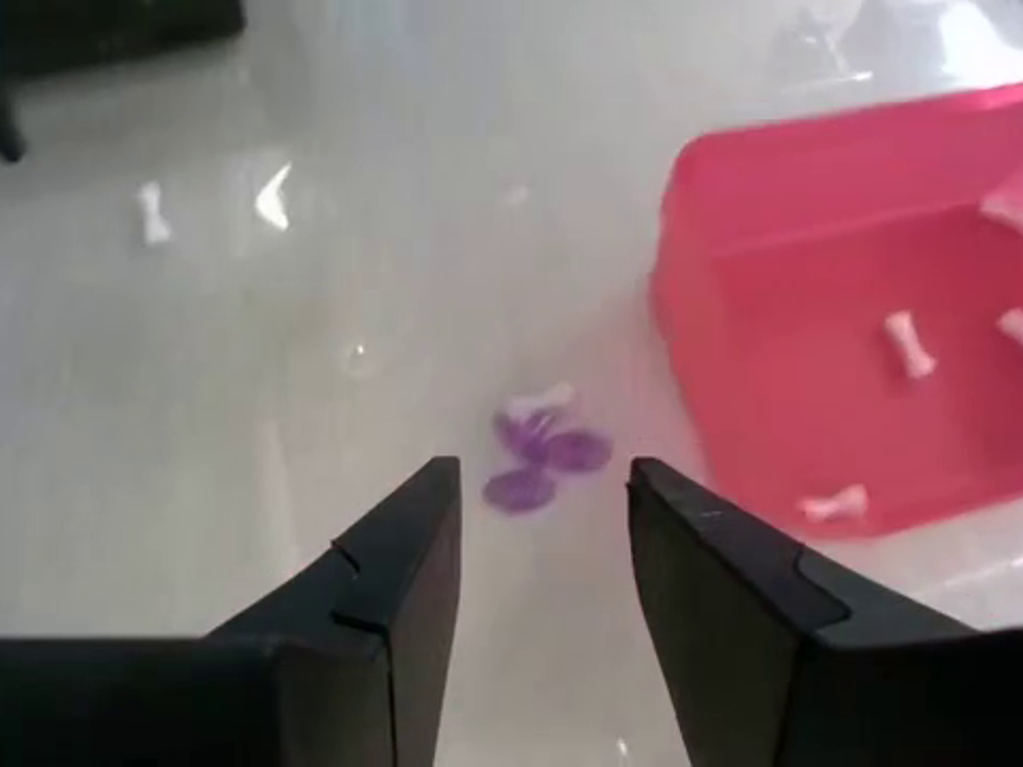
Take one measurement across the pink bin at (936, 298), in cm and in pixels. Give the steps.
Real span: about 14.0 cm
Edge pixels: (902, 103), (973, 510)
Apparent span = sqrt((973 - 902)^2 + (510 - 103)^2) = 413 px
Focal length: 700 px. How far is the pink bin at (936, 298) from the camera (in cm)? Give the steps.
Distance from the camera = focal length * real span / apparent span = 700 * 14.0 / 413 = 23.7 cm
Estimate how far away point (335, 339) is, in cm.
25.9
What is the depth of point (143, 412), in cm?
24.8
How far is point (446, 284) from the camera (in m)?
0.268
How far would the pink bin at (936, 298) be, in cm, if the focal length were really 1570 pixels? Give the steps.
Distance from the camera = focal length * real span / apparent span = 1570 * 14.0 / 413 = 53.2 cm
